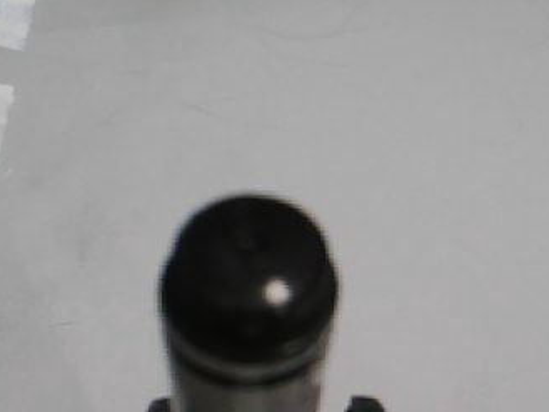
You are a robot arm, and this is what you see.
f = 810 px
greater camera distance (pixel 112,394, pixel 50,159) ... Pixel 50,159.
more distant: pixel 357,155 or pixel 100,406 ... Pixel 357,155.
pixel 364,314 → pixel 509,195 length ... 4 inches.
